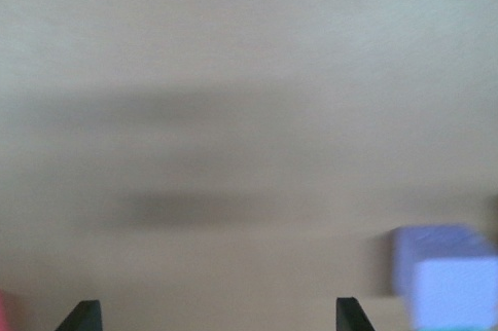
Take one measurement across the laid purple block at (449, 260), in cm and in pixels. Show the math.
Physical size ≈ 8.3 cm
Edge pixels: (449, 224), (449, 327)
Size in the image = 327 − 224 = 103 px
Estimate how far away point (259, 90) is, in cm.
32.8
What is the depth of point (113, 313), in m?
0.389
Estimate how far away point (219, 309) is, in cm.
38.0
